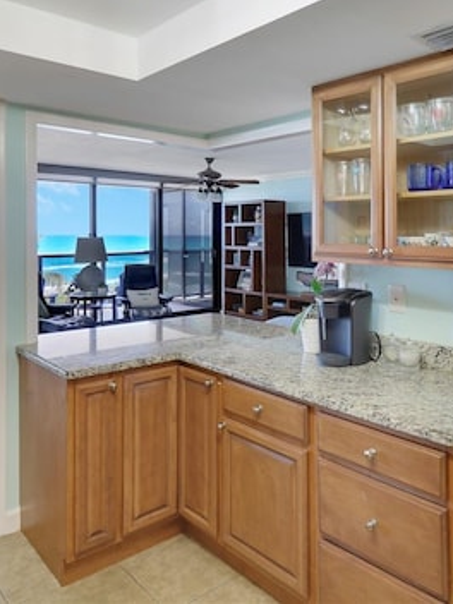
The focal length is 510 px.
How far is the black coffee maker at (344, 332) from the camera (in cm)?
221.5
